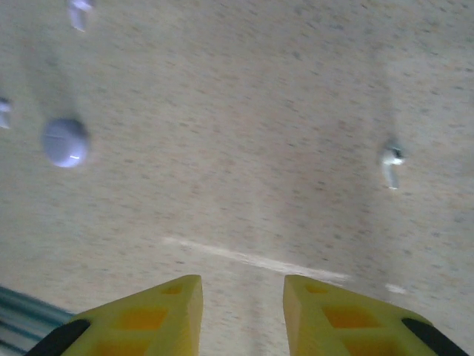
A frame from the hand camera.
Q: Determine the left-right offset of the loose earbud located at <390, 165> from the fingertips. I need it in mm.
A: right by 108
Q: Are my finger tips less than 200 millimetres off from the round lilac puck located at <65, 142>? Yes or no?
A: No.
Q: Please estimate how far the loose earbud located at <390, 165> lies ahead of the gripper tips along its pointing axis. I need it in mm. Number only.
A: 124
